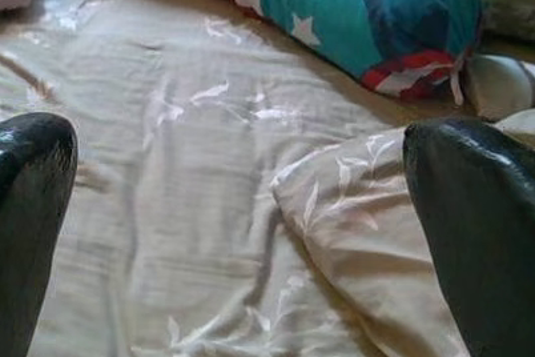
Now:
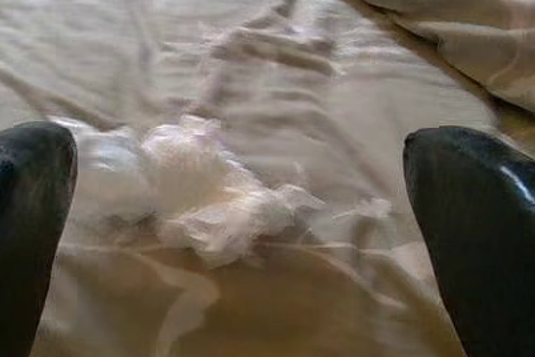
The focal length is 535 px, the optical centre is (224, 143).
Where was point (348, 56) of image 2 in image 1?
out of view
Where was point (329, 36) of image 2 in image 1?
[293, 341]
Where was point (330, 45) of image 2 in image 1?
[293, 354]
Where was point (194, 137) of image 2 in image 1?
out of view
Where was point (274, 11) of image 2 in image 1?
[244, 303]
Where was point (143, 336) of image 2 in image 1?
out of view
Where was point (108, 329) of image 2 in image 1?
out of view
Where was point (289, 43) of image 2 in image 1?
out of view
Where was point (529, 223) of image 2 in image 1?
on the gripper
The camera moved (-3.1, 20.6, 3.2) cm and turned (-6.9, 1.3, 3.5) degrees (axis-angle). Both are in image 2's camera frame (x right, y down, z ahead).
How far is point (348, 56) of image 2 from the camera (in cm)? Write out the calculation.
In image 1: out of view, so can't triangulate
Depth by eye ~ 44.1 cm
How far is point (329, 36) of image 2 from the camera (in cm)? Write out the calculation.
In image 1: (293, 341)
Lens distortion: small
Without the rotation = (293, 341) rotated by (6.9, -1.3, -3.5) degrees = (288, 266)
Shift in y = 266 - 36 = 230 px
Pixels from centre = 266 - 143 = 123 px
Depth = (focal length * move down - pixels from centre * move ahead) / shift = (535 * 20.6 - 123 * 3.2) / 230 = (11021 - 393.6) / 230 = 10627.4 / 230 = 46.2 cm
